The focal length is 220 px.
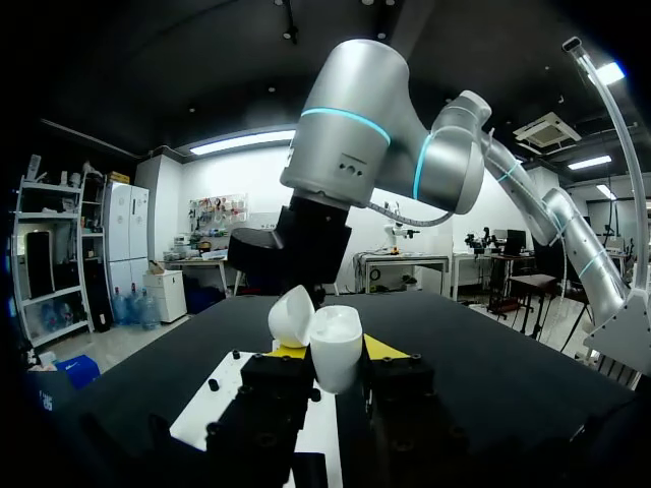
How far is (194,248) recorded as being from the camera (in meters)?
2.80

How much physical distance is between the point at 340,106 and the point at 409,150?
0.09 metres

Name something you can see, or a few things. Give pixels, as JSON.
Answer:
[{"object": "case", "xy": [337, 346]}]

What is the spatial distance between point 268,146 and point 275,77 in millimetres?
1194

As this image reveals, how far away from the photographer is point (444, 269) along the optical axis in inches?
91.22

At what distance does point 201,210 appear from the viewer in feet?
9.78

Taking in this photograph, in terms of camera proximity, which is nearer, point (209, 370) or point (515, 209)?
point (209, 370)

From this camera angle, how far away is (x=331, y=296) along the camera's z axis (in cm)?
66.4

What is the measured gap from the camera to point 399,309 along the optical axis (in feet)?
1.68

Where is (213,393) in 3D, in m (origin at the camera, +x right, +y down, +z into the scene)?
(-0.143, 0.155, 0.173)

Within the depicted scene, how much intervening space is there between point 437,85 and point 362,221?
2.54m

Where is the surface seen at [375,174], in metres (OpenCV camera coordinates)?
(0.033, -0.077, 0.190)

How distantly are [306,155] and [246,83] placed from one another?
335.6cm

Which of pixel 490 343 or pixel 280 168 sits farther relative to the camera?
pixel 280 168

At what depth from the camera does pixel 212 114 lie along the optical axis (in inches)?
94.70

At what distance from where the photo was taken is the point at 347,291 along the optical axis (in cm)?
304.2

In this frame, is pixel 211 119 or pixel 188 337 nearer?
pixel 188 337

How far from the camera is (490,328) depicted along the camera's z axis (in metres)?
0.33
